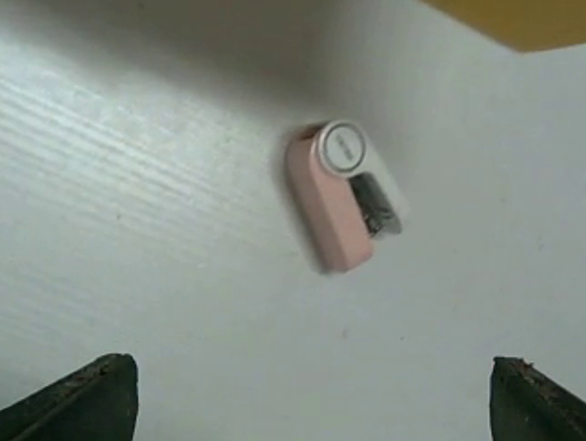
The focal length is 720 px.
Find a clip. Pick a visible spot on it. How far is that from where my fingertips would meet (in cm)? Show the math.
Where the fingertips would meet: at (310, 372), depth ≈ 14.9 cm
Clip: at (346, 194), depth ≈ 31.9 cm
Forward = object depth - fingertip depth = 31.9 - 14.9 = 17.0 cm
Right of the fingertips ≈ 1.0 cm
Down from the fingertips ≈ -6.0 cm
Distance = √(forward² + right² + down²) = √(17.0² + 1.0² + (-6.0)²) = 18.1 cm
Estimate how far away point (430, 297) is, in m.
0.378
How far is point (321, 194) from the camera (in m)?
0.313
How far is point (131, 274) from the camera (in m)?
0.297
